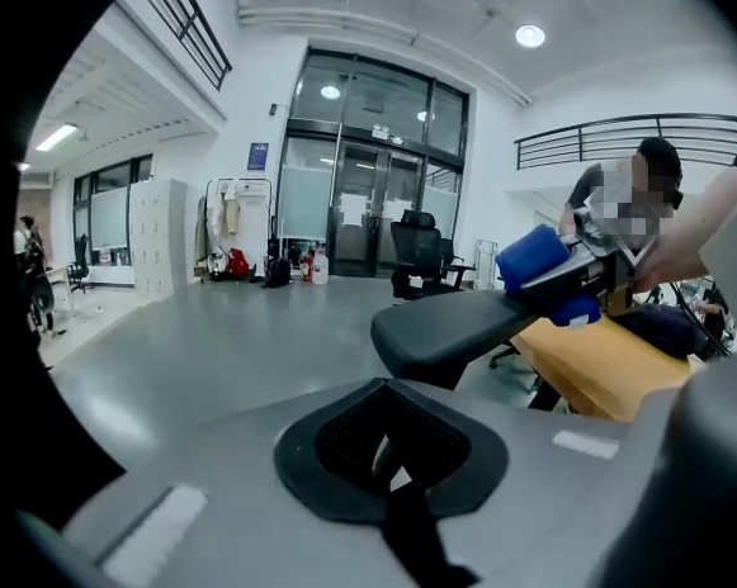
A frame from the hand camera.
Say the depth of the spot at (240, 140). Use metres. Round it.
I'd say 2.12 metres.
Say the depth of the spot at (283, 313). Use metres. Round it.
I'd say 1.89 metres.
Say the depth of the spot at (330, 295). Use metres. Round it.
I'd say 2.49 metres.
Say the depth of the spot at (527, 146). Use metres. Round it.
I'd say 2.63 metres.
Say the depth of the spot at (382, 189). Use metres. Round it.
I'd say 3.13 metres.
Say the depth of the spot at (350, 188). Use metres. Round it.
I'd say 3.02 metres.
